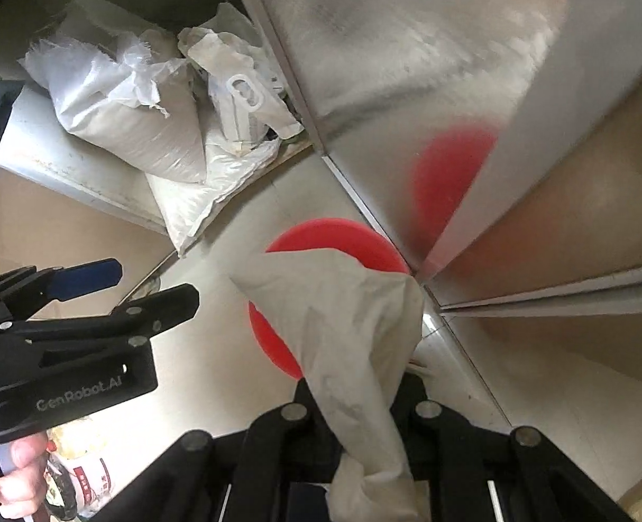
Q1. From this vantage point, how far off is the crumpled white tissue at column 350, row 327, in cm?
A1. 8.4

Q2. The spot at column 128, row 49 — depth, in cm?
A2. 30.7

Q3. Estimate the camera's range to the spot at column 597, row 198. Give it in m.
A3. 0.066

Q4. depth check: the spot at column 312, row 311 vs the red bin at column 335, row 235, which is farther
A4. red bin at column 335, row 235

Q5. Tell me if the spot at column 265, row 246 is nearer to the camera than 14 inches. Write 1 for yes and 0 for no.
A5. 0

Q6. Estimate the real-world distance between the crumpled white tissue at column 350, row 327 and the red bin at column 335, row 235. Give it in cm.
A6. 37.4

